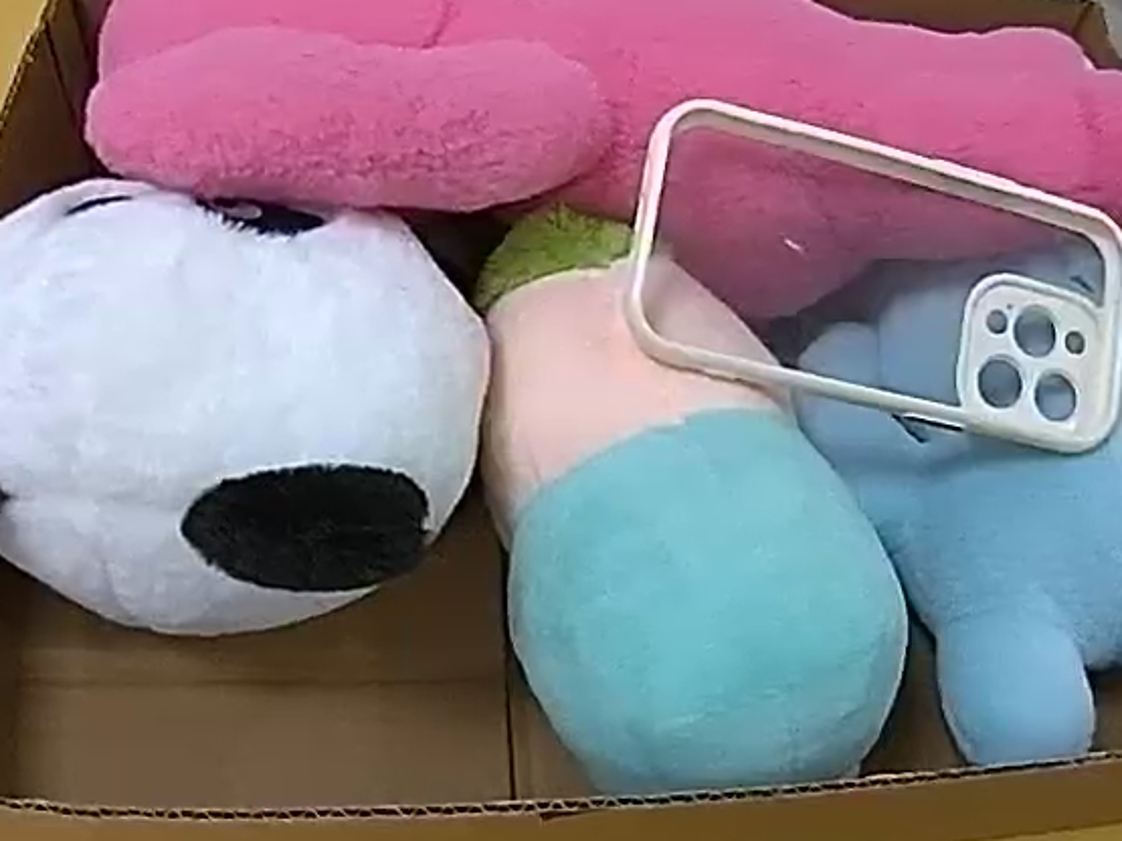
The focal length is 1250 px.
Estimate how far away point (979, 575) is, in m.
0.352
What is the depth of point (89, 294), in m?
0.280
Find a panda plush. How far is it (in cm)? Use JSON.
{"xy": [201, 413], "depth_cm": 28.1}
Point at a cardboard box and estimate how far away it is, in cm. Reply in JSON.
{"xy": [33, 742], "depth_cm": 35.8}
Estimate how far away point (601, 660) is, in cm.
31.1
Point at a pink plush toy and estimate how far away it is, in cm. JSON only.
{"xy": [526, 85], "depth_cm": 32.5}
